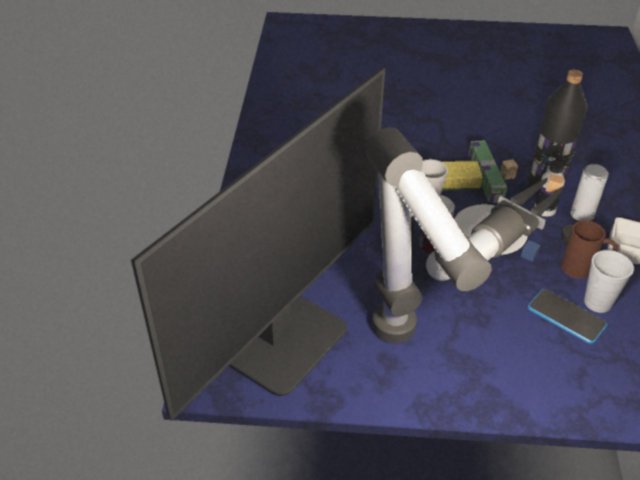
In the real scene, the monitor at (262, 259) and the cube at (530, 250) are separated by 0.67 metres, point to point.
Measured from the camera, the cube at (530, 250) is 1.65 metres away.
Measured point to point, the box at (488, 171) and the sponge at (462, 176) are 0.06 metres apart.
In this image, the depth of the spot at pixel (191, 347) is roughly 1.21 metres.
